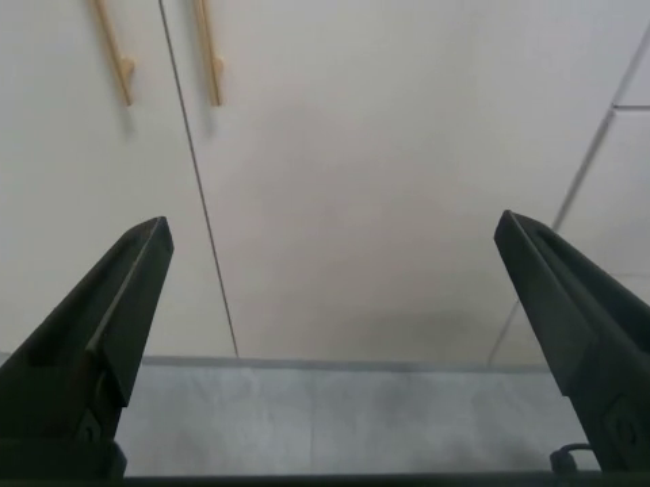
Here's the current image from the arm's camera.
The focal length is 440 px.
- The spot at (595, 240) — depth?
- 540 millimeters
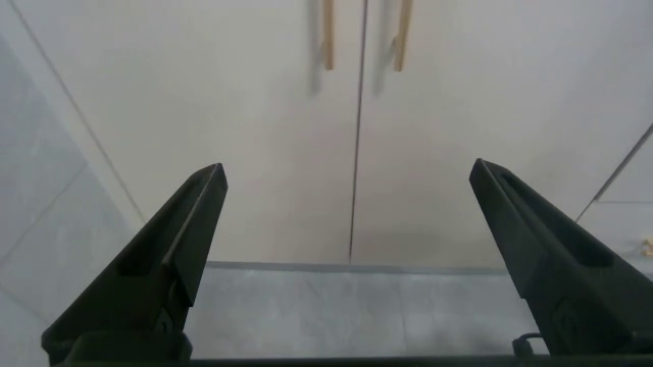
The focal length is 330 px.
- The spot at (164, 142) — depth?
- 526 millimeters
